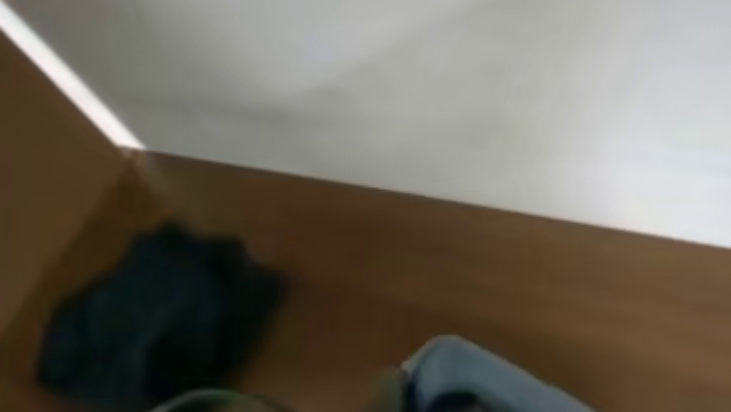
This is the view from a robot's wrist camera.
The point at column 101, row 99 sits 104.8 cm from the camera.
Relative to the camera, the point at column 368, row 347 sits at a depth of 71.5 cm.
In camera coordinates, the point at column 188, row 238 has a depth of 90.4 cm.
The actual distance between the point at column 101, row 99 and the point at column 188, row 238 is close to 31.0 cm.
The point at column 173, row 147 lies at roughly 108.0 cm from the camera.
